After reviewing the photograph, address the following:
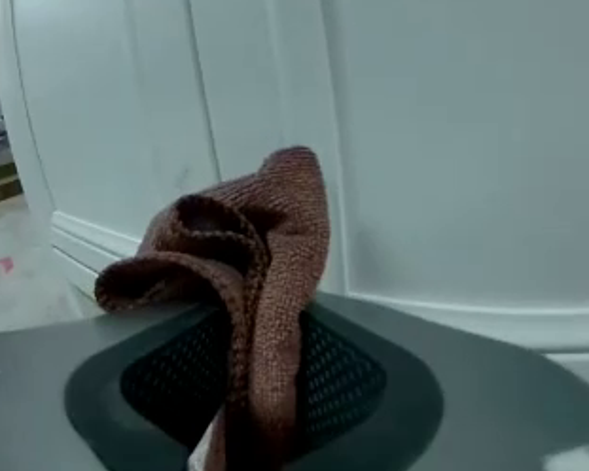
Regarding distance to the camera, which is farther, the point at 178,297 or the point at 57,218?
the point at 57,218

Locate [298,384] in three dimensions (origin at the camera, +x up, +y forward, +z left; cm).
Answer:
(-5.2, 10.0, -0.2)

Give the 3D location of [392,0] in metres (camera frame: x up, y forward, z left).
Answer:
(0.061, 0.058, -0.029)

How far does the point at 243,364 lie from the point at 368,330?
0.042 metres

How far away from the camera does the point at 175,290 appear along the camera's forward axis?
0.313 ft

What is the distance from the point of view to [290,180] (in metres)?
0.094

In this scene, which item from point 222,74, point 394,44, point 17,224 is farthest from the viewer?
point 17,224

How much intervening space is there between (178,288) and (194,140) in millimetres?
58

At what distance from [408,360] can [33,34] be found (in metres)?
0.298

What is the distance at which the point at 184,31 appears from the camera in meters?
0.083

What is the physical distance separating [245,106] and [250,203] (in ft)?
0.111

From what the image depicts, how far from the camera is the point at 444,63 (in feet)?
0.208

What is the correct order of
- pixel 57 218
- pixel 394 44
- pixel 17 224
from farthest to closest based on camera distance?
pixel 17 224 → pixel 57 218 → pixel 394 44

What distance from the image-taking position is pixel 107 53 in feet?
0.355

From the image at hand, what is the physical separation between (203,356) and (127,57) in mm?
129

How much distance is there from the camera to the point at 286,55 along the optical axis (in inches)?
2.98

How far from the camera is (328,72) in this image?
0.075 m

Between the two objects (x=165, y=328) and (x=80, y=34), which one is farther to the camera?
(x=80, y=34)

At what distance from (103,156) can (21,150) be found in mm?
183

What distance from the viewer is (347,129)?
3.31 inches

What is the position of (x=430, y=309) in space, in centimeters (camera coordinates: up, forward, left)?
(-3.4, 12.3, -5.8)

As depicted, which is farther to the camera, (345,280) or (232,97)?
(345,280)

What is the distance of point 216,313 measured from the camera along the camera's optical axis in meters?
0.089
